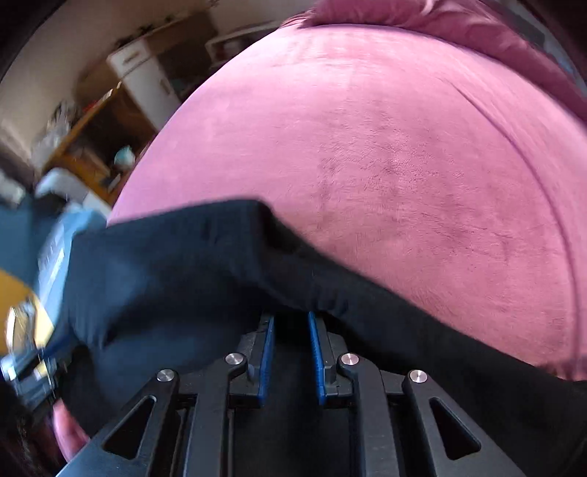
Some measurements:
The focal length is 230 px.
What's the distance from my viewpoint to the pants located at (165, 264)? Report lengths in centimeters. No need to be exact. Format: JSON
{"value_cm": 14}
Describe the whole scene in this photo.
A black gripper with two fingers reaches in from the bottom edge, over a dark piece of fabric lying on a large pink surface that looks like a bed. The background at the upper left is blurry, with wooden furniture and some clutter.
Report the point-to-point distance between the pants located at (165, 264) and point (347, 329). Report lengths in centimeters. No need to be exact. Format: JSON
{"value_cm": 12}
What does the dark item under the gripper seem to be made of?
Soft cloth
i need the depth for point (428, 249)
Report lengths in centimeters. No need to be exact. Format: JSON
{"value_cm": 13}
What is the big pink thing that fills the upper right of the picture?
It looks like a bed with a pink cover or sheet on it.
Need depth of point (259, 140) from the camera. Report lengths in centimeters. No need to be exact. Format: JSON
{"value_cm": 21}
